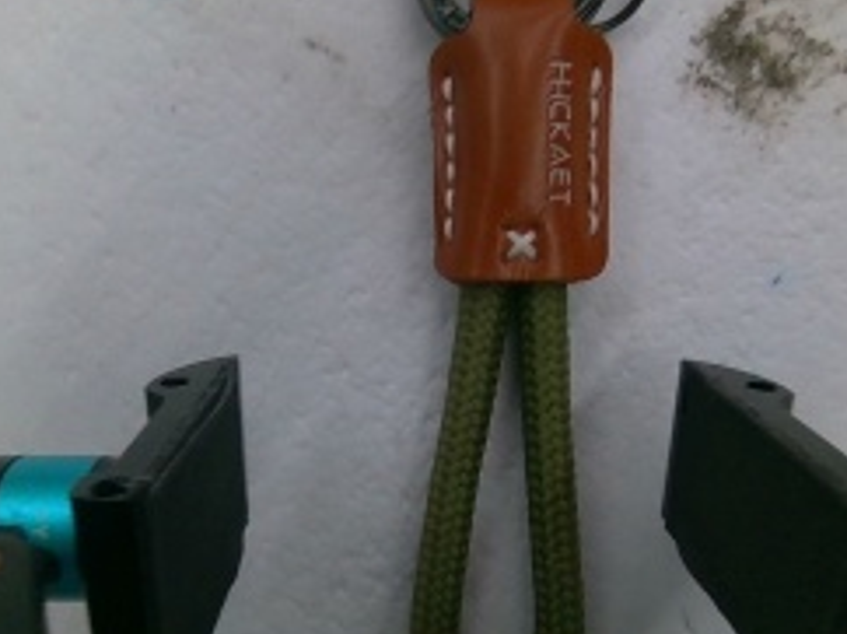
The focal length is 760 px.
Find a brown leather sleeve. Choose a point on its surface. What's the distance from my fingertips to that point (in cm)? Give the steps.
Where the fingertips would meet: pixel (450, 425), depth ≈ 11.4 cm
Brown leather sleeve: pixel (523, 68), depth ≈ 9.5 cm
Forward = object depth - fingertip depth = 9.5 - 11.4 = -1.9 cm
Right of the fingertips ≈ 0.8 cm
Down from the fingertips ≈ -4.6 cm
Total distance = √(forward² + right² + down²) = √((-1.9)² + 0.8² + (-4.6)²) = 5.0 cm
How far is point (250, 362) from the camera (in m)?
0.11
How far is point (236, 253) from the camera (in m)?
0.11
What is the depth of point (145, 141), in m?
0.11
